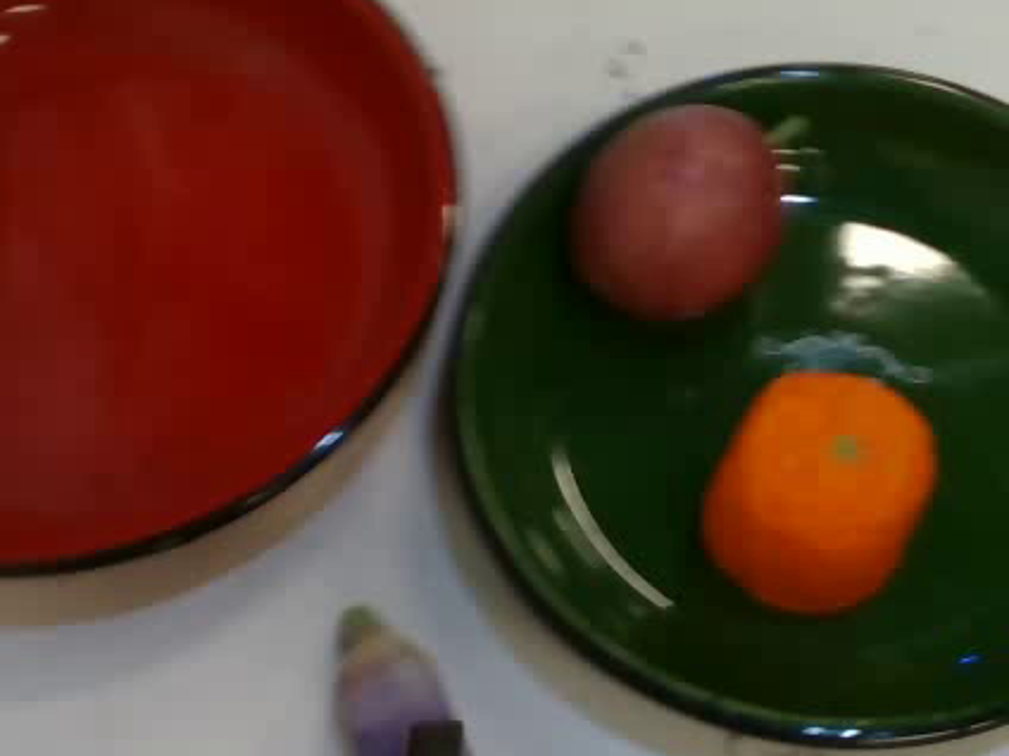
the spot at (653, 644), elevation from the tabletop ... 2.0cm.
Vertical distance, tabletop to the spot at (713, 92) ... 3.0cm.
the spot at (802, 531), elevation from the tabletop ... 4.3cm.
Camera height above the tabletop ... 40.1cm.
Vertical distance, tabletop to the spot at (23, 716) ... 0.0cm.
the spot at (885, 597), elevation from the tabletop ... 0.0cm.
